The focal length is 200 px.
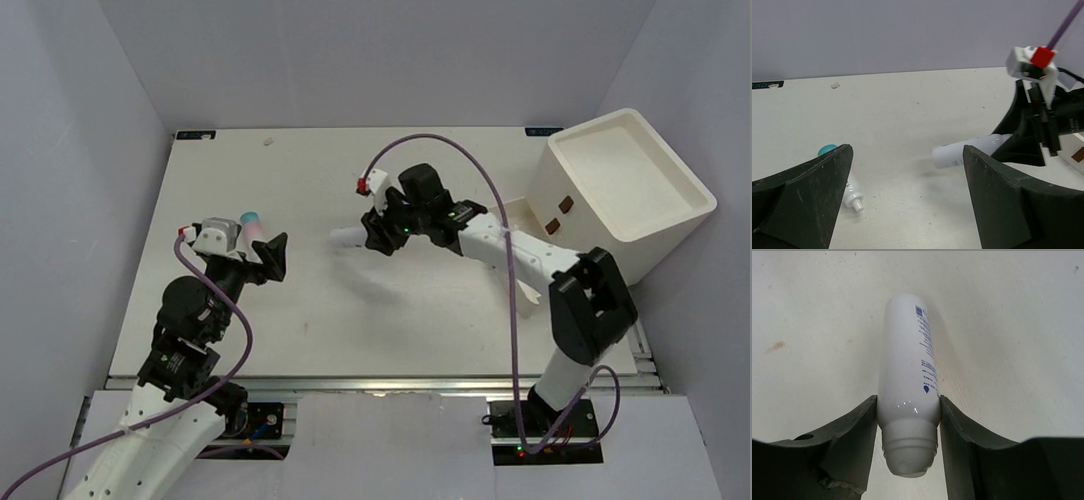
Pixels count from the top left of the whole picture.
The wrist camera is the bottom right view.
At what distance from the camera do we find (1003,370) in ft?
0.907

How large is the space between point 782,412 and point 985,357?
0.961 feet

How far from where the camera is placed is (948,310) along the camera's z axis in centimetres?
28.1

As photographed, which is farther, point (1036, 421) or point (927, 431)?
point (1036, 421)

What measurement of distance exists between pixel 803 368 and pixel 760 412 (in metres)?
0.086

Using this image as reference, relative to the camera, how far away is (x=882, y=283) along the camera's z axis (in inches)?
11.23

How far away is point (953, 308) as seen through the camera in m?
0.281

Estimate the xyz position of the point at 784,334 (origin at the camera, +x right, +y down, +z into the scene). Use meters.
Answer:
(-0.190, -0.062, 0.285)

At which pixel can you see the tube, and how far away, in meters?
(907, 381), 0.128 meters

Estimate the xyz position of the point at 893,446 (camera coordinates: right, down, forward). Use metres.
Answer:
(-0.014, 0.038, 0.112)

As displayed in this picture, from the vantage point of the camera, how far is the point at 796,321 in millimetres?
286

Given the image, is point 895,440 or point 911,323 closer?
point 895,440

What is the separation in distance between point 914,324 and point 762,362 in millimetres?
250

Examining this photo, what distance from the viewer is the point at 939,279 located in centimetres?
28.4

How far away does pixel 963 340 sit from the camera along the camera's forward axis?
0.279 meters

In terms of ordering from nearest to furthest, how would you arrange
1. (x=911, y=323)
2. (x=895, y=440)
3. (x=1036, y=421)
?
(x=895, y=440) → (x=911, y=323) → (x=1036, y=421)

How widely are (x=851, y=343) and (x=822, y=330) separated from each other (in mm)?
46

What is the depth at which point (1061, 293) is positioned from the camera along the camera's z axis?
27.9 cm
